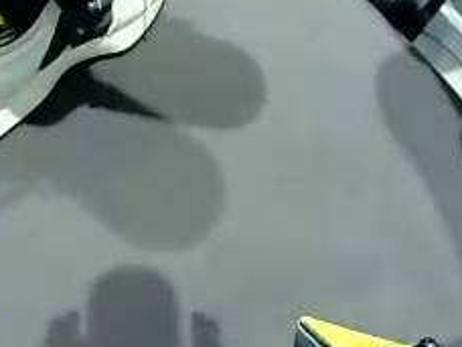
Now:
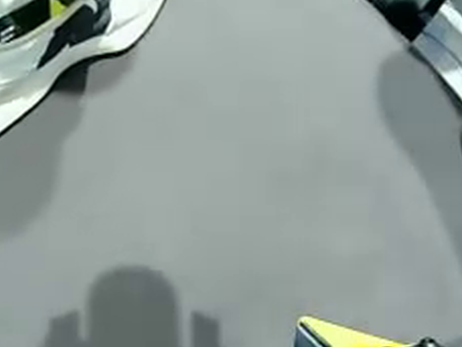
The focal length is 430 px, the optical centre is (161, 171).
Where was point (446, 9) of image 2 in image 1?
[446, 8]
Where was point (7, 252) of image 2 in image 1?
[7, 253]
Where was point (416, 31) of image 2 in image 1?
[416, 31]
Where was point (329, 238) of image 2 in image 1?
[328, 239]
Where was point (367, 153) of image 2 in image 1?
[367, 153]
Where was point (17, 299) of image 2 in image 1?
[17, 300]
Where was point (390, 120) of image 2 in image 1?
[389, 121]
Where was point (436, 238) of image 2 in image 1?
[436, 238]
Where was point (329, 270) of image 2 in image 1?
[328, 271]
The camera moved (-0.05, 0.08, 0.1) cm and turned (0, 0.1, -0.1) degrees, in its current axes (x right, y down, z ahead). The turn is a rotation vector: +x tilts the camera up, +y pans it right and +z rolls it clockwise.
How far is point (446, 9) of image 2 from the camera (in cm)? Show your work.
Match in image 1: (446, 8)
Lens distortion: too large to triangulate
Depth ≈ 86.7 cm
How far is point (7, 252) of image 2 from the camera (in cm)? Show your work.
Match in image 1: (7, 253)
Lens distortion: too large to triangulate
Depth ≈ 31.9 cm
